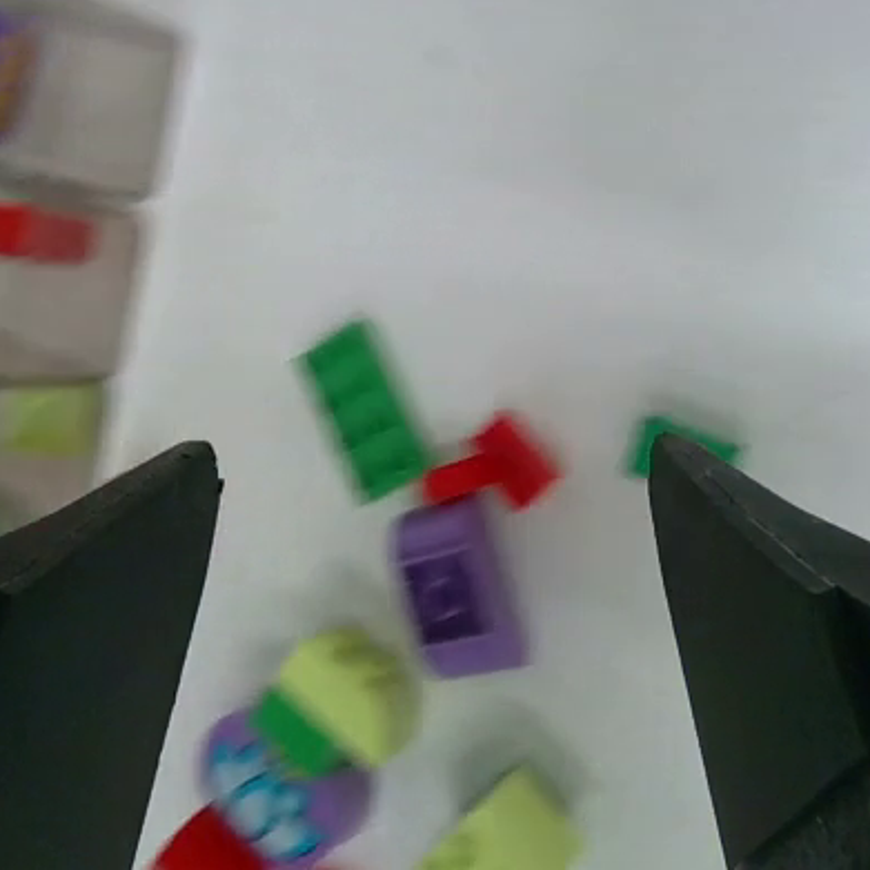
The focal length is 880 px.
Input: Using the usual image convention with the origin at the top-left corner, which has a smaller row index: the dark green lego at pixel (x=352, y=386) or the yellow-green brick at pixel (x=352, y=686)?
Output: the dark green lego
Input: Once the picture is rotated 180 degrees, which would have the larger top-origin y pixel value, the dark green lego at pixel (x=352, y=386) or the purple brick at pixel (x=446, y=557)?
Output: the dark green lego
